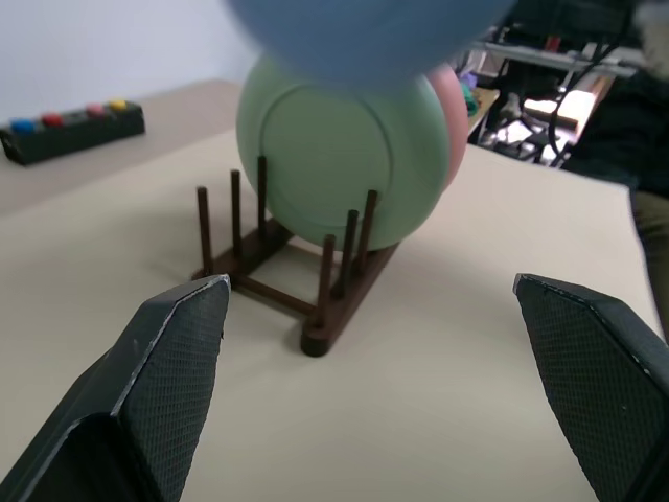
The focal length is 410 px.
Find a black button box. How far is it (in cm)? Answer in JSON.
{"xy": [72, 128], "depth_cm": 51.3}
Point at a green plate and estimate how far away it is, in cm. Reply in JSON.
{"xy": [339, 153], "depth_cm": 32.7}
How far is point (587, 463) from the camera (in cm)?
7.2
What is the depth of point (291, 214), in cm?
37.8
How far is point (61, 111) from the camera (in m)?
0.608
